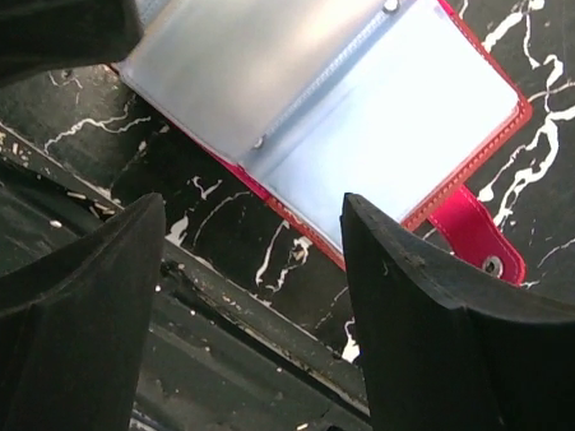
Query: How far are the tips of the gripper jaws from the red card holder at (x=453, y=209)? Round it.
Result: 11 centimeters.
